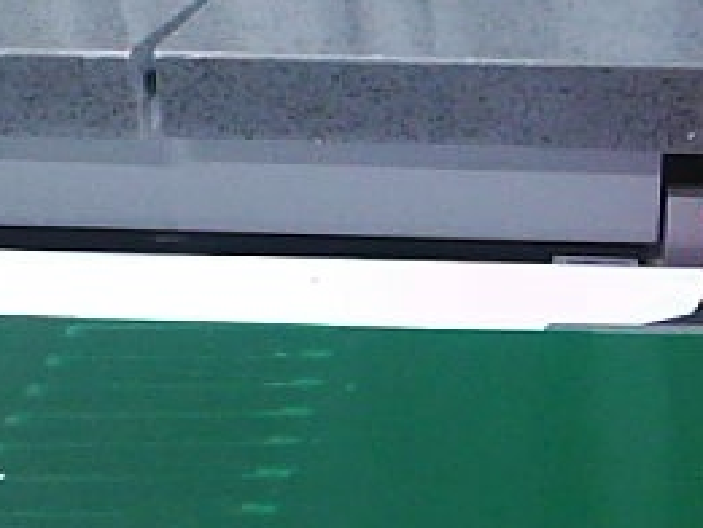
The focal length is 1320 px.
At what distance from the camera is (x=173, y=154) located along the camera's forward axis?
0.604 m

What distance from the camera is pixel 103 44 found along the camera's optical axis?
0.594 metres

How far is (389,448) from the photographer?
0.340 m

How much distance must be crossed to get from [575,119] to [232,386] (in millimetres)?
240

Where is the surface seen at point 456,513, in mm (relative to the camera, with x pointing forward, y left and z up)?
(313, -25, -59)

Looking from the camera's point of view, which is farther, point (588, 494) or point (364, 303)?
point (364, 303)

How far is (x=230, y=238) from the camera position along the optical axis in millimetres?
627

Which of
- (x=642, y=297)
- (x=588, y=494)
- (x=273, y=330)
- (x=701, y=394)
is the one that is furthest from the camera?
(x=642, y=297)

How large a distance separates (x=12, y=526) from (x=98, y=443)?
37 millimetres

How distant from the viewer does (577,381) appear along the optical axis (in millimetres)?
363

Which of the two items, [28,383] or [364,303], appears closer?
[28,383]

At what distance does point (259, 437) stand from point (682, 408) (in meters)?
0.112

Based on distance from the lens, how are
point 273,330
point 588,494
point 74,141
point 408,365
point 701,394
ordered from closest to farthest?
point 588,494 < point 701,394 < point 408,365 < point 273,330 < point 74,141

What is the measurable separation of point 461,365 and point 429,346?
1.5 cm

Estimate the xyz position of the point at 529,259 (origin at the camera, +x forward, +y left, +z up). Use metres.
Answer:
(0.606, -0.082, 0.002)

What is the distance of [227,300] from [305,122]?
0.274ft

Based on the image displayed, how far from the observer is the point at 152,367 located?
384 millimetres

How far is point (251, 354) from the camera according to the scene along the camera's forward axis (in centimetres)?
38.9

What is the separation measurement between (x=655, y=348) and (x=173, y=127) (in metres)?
0.281

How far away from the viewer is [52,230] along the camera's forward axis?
64.1 cm

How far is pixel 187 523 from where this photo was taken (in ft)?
1.040

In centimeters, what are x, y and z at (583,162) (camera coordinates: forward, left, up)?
(57.1, -10.0, 4.4)
